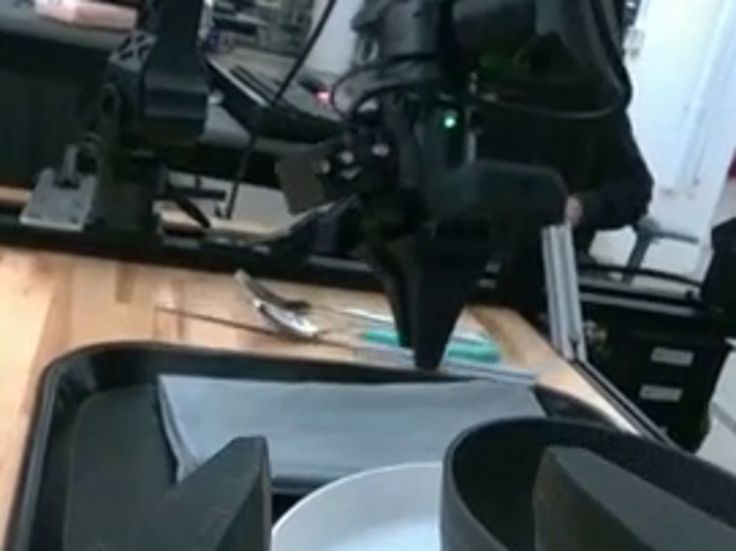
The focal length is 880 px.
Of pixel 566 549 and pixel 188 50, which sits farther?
pixel 188 50

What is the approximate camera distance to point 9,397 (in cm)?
48.5

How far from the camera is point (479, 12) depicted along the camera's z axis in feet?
1.519

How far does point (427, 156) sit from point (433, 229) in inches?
1.52

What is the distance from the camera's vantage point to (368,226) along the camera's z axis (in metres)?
0.506

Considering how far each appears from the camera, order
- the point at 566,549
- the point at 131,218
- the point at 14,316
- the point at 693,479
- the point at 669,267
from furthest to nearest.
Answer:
the point at 669,267, the point at 131,218, the point at 14,316, the point at 693,479, the point at 566,549

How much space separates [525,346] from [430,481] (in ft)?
1.134

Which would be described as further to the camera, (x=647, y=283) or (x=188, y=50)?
(x=647, y=283)

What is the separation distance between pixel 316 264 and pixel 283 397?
0.294m

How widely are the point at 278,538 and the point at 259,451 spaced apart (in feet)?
0.904

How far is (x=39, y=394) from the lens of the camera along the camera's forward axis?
18.12 inches

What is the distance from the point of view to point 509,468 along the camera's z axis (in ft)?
1.274

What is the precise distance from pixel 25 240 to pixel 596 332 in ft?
1.734

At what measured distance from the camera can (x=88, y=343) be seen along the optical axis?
22.57 inches

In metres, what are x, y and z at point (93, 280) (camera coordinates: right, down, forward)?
(-0.216, 0.004, 0.682)

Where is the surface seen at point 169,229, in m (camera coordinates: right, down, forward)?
(-0.177, -0.041, 0.780)

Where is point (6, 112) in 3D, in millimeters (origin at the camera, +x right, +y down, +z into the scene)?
(-566, -254, 1360)

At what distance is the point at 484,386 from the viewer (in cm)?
57.7

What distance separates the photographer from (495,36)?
1.513 feet

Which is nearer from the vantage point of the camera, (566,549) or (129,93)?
(566,549)

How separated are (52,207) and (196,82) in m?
0.188

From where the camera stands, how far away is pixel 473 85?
475 mm

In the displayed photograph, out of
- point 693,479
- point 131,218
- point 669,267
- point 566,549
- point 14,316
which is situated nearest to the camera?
point 566,549
